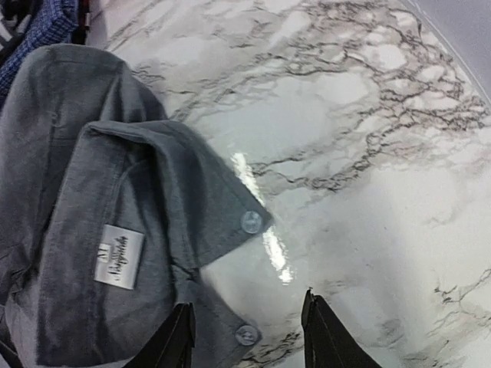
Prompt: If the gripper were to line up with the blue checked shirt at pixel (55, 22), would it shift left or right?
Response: left

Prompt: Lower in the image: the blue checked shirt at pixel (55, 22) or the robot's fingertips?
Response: the robot's fingertips

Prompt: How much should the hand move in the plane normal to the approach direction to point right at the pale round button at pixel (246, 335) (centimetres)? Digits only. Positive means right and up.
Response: (0.3, -4.7)

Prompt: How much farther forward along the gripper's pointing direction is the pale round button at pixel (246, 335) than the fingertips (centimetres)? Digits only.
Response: 1.8

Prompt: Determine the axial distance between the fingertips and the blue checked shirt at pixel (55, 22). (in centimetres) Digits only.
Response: 15.0

